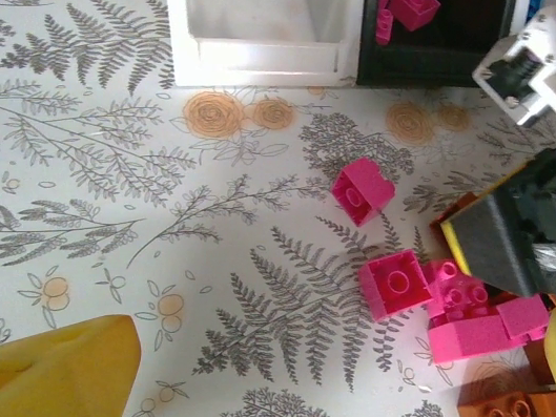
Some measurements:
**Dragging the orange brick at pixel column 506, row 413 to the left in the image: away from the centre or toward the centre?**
Toward the centre

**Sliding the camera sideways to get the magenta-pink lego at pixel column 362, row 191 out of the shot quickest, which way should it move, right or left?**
Left

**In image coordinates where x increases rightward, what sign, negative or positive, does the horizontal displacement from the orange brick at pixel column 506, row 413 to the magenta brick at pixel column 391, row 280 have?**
Negative

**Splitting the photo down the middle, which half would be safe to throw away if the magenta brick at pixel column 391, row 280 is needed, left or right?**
Left

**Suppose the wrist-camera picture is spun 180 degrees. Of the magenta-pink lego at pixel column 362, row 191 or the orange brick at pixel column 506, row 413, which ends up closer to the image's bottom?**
The magenta-pink lego

